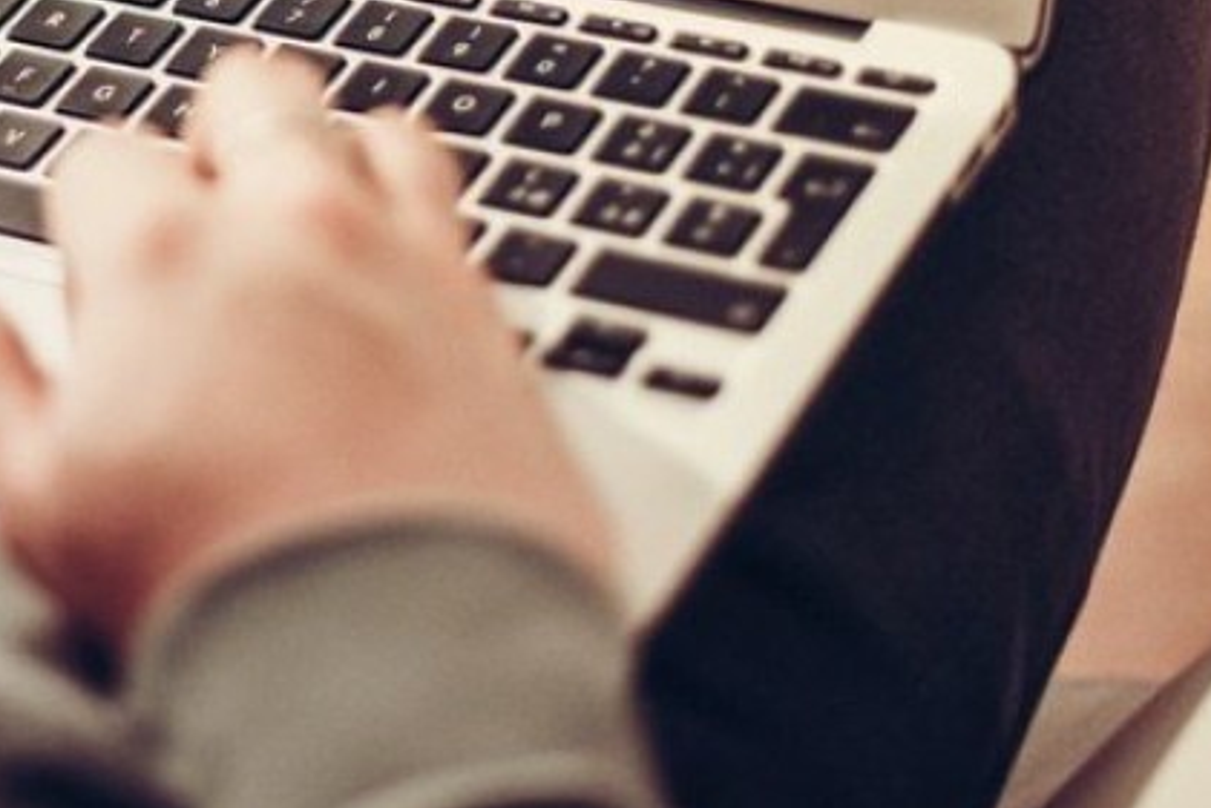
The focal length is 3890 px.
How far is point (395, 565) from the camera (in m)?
0.641
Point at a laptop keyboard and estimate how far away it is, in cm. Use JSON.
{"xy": [133, 33], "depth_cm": 88.2}
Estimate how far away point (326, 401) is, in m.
0.662
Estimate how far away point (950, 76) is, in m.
0.829
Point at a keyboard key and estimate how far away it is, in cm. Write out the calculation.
Location: (680, 291)
Edges: (579, 274), (778, 311)
Apparent size = √((778 − 579)² + (311 − 274)²) = 202 px
True size ≈ 4.0 cm
Distance from the camera = focal length × true size / apparent size = 3890 × 4.0 / 202 = 77.0 cm
